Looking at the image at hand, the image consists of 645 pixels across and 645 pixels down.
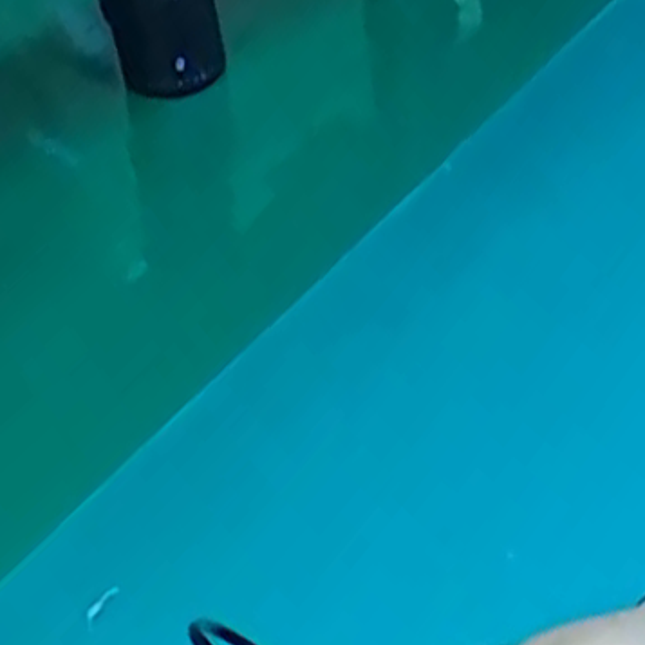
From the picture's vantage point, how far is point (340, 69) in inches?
27.45

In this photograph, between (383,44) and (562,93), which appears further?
(383,44)

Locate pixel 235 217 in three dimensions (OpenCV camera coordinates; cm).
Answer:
(-5.2, -6.3, 69.4)

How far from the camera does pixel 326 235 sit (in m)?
0.716

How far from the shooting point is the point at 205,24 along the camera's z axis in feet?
1.866

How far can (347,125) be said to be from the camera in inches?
27.90

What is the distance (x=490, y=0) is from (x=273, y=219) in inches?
9.68

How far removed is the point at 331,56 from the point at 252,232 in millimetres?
115

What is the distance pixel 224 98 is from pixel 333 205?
102mm

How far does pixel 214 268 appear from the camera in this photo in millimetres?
709

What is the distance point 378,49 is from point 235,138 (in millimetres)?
110

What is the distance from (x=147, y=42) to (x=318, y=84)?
155 millimetres

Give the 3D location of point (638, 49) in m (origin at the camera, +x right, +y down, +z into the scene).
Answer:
(0.155, -0.134, 0.568)

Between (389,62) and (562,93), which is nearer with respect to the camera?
(562,93)

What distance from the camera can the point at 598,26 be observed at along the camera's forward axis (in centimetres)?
56.9

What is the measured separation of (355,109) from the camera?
0.708 meters

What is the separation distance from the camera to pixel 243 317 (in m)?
0.723

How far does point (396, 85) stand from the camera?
2.351 ft

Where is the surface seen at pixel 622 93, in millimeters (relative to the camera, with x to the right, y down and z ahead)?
(144, -110, 558)

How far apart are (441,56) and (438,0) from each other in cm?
3.6
